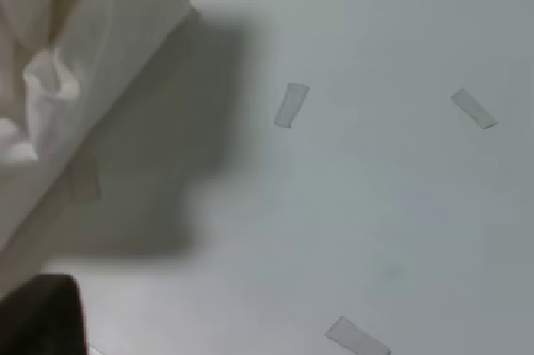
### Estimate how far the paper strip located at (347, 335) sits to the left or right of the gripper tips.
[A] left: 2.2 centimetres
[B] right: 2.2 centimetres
A

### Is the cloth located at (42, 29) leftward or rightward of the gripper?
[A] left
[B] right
A

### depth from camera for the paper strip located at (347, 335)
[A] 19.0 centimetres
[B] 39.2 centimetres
B

